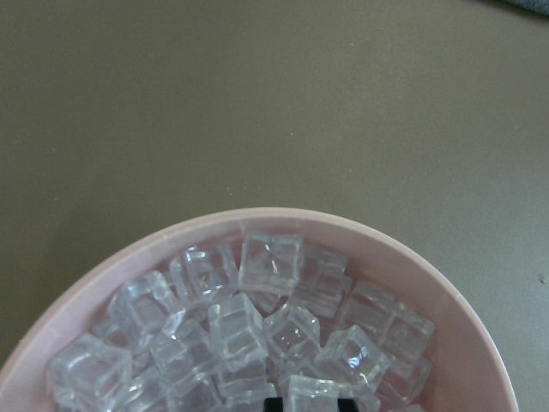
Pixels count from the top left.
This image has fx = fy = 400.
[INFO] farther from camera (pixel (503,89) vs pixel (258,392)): pixel (503,89)
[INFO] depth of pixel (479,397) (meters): 0.17
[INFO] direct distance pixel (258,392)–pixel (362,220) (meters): 0.13
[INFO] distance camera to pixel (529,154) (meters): 0.29
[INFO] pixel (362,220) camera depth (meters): 0.26
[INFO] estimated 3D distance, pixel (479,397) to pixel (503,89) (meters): 0.22
